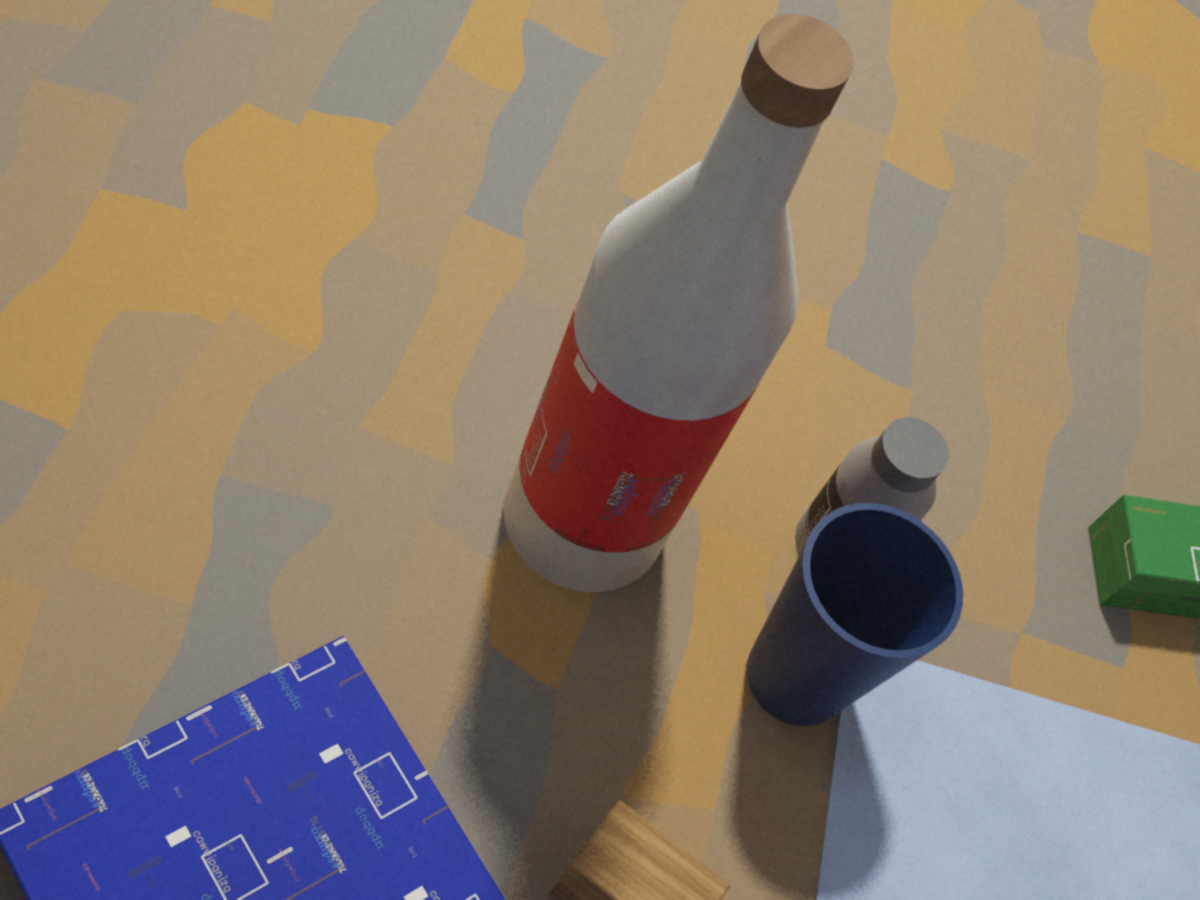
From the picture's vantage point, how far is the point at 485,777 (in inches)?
25.29

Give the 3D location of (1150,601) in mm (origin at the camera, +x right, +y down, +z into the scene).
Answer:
(266, 73, 750)

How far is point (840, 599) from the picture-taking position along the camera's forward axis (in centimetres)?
67.8

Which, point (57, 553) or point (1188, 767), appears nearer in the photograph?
point (57, 553)

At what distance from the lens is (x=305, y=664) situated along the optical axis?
616 millimetres

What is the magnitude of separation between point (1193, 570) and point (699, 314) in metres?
0.338

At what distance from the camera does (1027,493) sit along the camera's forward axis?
781mm

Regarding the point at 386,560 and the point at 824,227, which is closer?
the point at 386,560

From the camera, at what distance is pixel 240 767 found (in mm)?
589

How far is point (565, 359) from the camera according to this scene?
0.593m

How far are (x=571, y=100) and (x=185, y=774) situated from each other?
0.429 m

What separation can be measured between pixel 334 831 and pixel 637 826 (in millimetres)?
115

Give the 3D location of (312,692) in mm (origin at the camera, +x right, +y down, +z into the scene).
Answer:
(-113, 95, 611)

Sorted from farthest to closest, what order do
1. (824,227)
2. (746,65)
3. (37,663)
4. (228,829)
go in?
(824,227)
(37,663)
(228,829)
(746,65)

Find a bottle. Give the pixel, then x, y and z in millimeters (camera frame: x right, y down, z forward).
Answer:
(674, 328), at (26, -42, 533)

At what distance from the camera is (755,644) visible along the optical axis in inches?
26.79

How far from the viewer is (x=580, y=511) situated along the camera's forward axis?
63.9cm

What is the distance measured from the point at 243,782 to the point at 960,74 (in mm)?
599
